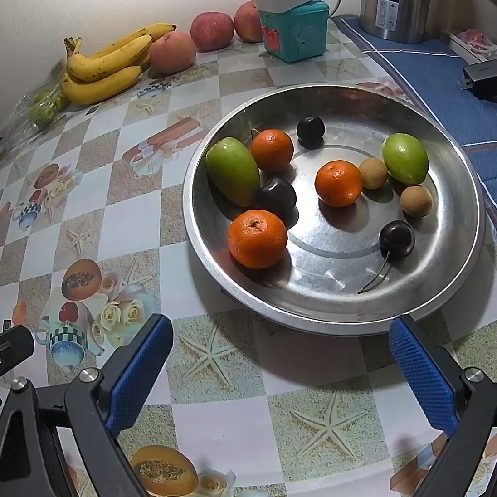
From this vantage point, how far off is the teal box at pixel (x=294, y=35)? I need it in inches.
11.5 in
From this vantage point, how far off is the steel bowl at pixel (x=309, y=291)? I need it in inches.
7.5 in
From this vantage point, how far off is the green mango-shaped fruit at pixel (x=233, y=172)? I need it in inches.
7.9 in
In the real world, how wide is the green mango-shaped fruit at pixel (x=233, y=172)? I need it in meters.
0.036 m
